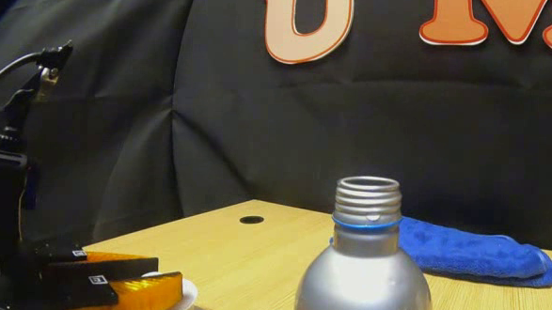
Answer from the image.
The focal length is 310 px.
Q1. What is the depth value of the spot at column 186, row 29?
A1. 83.1 centimeters.

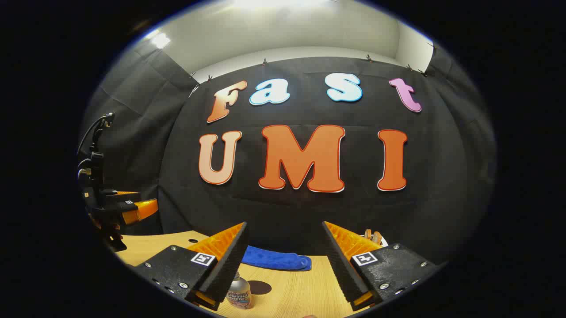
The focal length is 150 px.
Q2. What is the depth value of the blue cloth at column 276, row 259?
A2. 43.4 centimeters.

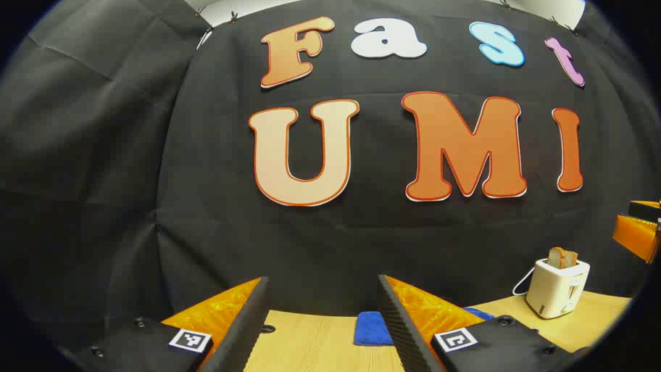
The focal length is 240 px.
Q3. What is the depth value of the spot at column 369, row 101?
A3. 58.3 centimeters.

